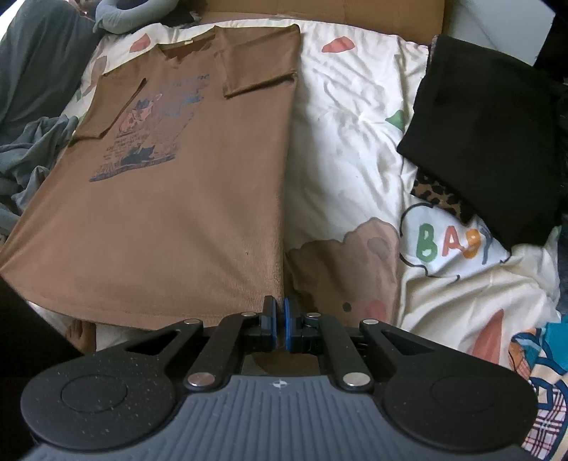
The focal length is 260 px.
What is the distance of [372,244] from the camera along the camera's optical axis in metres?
0.28

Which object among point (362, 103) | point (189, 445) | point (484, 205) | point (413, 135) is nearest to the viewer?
point (189, 445)

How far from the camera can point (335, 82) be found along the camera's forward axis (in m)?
0.38

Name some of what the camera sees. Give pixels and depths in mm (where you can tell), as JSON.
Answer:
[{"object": "black garment", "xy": [489, 142], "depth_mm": 227}, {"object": "cardboard", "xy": [319, 11]}]

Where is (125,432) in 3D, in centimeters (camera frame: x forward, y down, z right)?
(3.3, 3.6, -2.9)

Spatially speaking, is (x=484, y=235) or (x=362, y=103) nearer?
(x=484, y=235)

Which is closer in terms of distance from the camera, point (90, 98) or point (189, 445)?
point (189, 445)

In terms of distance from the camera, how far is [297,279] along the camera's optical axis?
298mm

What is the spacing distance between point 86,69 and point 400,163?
3.108 feet

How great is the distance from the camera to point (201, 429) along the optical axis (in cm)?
3.9

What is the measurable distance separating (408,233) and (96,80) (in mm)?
896

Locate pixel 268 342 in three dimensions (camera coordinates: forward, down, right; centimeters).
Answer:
(8.9, 3.6, -0.4)

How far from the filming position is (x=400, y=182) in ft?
0.96

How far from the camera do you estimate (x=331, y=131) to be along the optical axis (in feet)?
1.13

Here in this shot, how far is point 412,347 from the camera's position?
0.07m

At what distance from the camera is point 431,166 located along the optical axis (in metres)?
0.27

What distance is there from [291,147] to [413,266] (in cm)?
22.2

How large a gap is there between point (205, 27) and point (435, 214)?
72.6 centimetres
